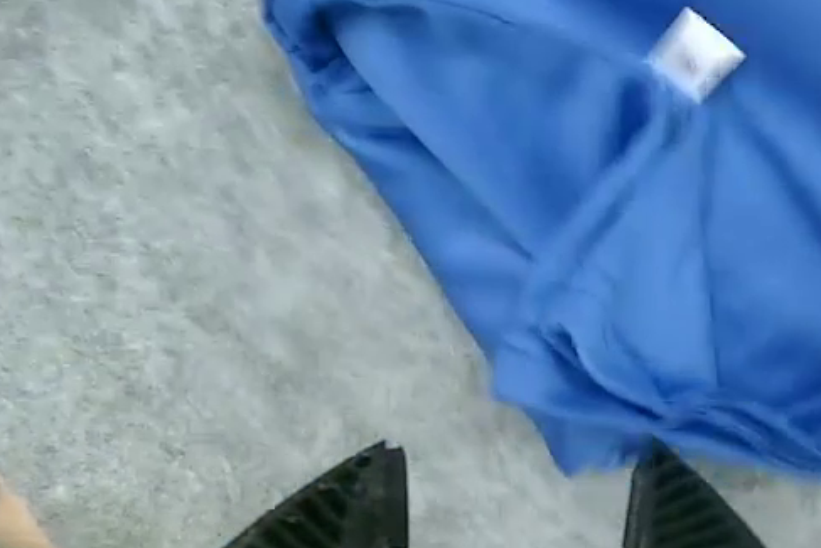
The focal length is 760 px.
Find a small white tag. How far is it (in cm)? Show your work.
Position in the image: (693, 54)
Opposite edges: (668, 32), (722, 80)
Apparent size = √((722 − 668)² + (80 − 32)²) = 72 px
True size ≈ 1.9 cm
Distance = focal length × true size ÷ apparent size = 760 × 1.9 ÷ 72 = 20.1 cm
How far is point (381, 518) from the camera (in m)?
0.123
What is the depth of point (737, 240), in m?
0.211
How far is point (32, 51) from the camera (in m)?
0.197
